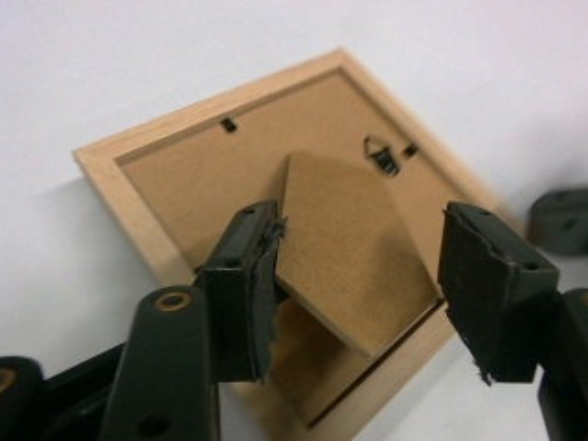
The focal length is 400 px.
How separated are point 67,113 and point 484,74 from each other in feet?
0.764

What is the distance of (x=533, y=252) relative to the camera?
0.071m

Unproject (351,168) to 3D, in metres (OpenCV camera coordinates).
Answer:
(0.021, -0.019, 0.143)

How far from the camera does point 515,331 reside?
0.067m

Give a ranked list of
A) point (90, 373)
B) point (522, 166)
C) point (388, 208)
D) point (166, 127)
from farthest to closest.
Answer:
point (522, 166)
point (166, 127)
point (388, 208)
point (90, 373)

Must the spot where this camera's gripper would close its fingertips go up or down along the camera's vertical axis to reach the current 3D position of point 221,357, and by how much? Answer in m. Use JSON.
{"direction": "down", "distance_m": 0.017}

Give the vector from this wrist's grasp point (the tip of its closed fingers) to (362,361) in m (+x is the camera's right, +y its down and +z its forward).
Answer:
(0.002, 0.034, 0.005)

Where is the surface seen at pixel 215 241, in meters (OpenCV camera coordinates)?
(-0.025, 0.007, 0.130)

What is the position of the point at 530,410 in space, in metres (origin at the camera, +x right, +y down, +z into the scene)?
(0.091, 0.074, 0.147)

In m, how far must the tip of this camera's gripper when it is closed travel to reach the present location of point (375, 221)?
0.010

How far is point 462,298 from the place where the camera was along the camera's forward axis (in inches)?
3.22

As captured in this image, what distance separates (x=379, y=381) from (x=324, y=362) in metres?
0.017

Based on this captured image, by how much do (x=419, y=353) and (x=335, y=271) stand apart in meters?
0.052

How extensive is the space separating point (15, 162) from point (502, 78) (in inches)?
10.45

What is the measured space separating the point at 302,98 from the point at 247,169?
1.73 inches

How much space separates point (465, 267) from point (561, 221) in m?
0.070

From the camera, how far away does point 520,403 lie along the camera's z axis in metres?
0.147

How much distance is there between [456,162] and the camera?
16.0cm

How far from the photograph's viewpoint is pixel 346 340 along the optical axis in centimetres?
8.1

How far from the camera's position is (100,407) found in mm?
63

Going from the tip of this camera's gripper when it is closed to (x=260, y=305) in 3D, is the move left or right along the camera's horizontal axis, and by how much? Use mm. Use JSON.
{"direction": "left", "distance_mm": 25}

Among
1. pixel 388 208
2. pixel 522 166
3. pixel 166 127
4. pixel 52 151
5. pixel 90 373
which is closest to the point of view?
pixel 90 373

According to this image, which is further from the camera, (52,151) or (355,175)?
(52,151)

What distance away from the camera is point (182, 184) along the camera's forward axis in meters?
0.138

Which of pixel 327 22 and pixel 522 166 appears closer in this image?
pixel 522 166

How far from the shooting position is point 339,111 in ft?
0.547

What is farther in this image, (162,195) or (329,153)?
(329,153)
